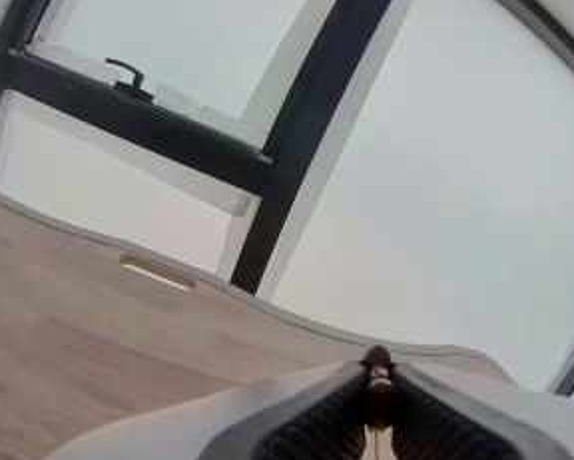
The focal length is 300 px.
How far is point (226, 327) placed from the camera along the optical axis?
0.396 m

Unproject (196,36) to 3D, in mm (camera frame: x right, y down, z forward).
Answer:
(-264, -502, 735)

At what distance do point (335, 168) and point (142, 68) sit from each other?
1.964ft

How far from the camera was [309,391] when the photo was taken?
7.9 centimetres

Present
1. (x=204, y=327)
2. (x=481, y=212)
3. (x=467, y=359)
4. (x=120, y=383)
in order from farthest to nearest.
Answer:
(x=481, y=212), (x=467, y=359), (x=204, y=327), (x=120, y=383)

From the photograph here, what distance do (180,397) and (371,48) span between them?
2.860 ft

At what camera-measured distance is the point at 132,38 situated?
735 millimetres

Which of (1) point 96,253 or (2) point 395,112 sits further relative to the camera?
(2) point 395,112

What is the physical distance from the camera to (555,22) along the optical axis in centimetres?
61.9

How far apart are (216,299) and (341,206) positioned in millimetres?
509

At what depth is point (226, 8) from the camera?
713 millimetres

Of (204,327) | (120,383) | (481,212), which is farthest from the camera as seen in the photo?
(481,212)

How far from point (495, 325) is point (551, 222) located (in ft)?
1.582

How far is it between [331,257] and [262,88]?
1.700 ft

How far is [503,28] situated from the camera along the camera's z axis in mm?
694

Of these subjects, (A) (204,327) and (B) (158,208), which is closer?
(A) (204,327)

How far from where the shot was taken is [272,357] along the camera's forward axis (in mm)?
370

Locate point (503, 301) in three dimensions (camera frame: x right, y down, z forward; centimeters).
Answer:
(82.1, 29.8, 95.5)

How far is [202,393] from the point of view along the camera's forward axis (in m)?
0.282

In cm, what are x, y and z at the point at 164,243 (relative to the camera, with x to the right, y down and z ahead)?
(-34.5, 4.0, 86.4)

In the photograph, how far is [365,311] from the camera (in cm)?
94.8

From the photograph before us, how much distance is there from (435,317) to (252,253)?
68.2cm
